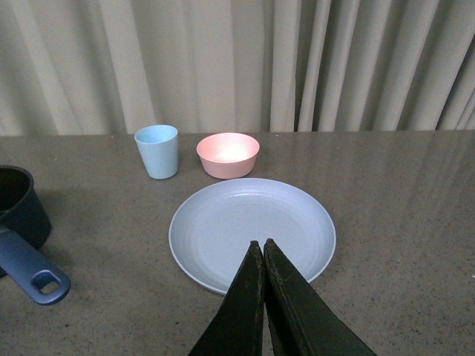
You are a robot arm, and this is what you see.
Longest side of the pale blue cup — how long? 10.2 centimetres.
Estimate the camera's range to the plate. 43.8 centimetres.
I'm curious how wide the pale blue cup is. 6.5 centimetres.
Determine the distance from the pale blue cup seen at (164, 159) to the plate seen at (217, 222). 16.5 centimetres.
